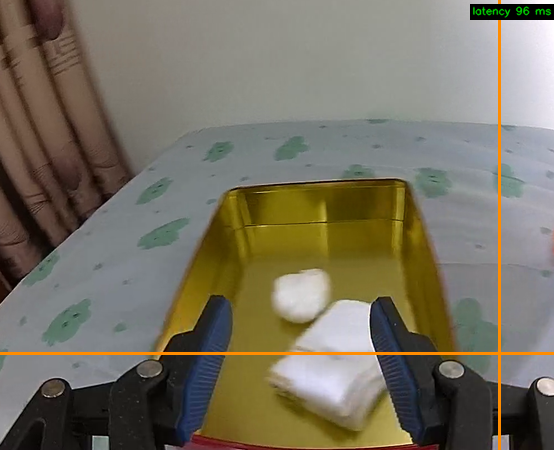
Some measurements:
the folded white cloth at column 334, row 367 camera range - 7.2 inches
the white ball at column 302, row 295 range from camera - 9.4 inches
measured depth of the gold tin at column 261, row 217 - 13.7 inches
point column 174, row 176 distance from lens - 19.9 inches
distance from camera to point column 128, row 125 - 28.7 inches
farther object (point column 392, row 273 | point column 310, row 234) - point column 310, row 234
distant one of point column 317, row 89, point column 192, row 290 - point column 317, row 89
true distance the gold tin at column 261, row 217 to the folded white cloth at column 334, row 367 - 7.6 inches
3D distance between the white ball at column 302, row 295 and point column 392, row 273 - 3.6 inches
